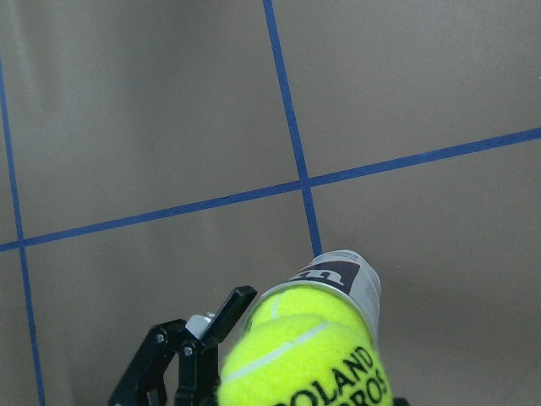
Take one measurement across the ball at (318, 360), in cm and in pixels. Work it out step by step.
Physical size ≈ 5.1 cm
Edges: (225, 360), (379, 360)
Size in the image = 379 - 225 = 154 px
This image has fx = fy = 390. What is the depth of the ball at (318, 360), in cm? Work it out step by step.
Distance = focal length × physical size / size in the image = 390 × 5.1 / 154 = 12.9 cm
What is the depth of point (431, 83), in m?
0.391
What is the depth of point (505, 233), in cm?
37.1
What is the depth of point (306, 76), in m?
0.427
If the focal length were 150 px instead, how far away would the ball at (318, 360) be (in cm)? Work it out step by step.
Distance = focal length × physical size / size in the image = 150 × 5.1 / 154 = 5.0 cm
